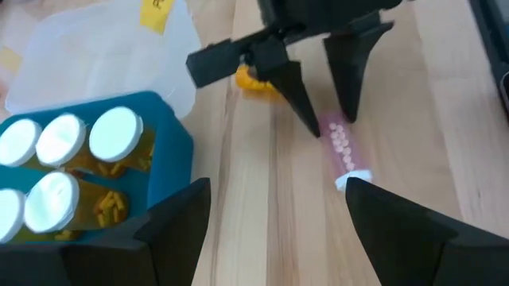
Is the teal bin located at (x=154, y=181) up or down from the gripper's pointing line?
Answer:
In the gripper frame, pointing straight at the teal bin located at (x=154, y=181) requires the gripper to move down.
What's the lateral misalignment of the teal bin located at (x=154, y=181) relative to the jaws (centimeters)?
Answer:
About 8.4 cm to the left, I think.
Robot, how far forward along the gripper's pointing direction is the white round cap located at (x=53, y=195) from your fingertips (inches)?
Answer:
The white round cap located at (x=53, y=195): 2.9 in.
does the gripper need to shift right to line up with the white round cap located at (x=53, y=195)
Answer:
no
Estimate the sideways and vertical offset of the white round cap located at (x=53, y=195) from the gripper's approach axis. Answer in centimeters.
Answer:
To center the white round cap located at (x=53, y=195) on the tool axis, the gripper moves 16.6 cm to the left and 4.8 cm down.
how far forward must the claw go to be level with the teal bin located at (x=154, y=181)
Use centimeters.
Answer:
The teal bin located at (x=154, y=181) is 6.9 cm ahead.
